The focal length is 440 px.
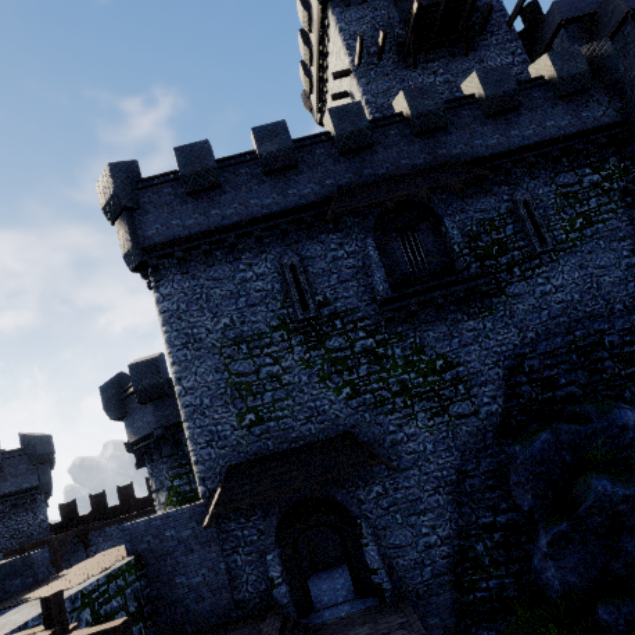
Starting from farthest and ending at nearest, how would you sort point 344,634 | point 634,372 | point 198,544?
point 634,372
point 198,544
point 344,634

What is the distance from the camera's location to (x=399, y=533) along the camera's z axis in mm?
14165

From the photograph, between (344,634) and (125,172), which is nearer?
(344,634)

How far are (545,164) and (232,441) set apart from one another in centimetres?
1609

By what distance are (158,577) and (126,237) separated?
39.0ft

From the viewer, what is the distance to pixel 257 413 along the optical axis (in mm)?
15305

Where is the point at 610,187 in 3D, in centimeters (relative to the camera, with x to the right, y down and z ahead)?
(1144, -496, 1793)

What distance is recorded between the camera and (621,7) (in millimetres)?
20455

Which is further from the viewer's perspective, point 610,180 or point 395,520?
point 610,180

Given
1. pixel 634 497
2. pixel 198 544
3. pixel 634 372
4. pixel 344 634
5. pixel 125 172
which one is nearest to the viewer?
pixel 634 497

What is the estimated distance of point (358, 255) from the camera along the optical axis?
17.1 m

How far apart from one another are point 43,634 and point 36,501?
2560 cm

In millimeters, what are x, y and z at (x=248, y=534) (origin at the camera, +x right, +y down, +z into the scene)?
(-2296, 7264, 14136)

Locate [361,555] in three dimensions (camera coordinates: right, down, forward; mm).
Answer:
(1515, 8291, 14659)

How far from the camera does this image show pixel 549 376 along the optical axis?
15.4 m

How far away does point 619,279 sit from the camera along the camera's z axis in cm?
1683

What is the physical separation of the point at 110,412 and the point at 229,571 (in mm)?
11118

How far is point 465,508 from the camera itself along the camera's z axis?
46.7ft

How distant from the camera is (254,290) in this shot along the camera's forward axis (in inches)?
655

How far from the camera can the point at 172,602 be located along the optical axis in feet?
44.0

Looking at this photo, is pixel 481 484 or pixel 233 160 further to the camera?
pixel 233 160

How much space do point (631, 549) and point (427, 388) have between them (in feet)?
23.5

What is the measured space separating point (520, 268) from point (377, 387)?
7.10m
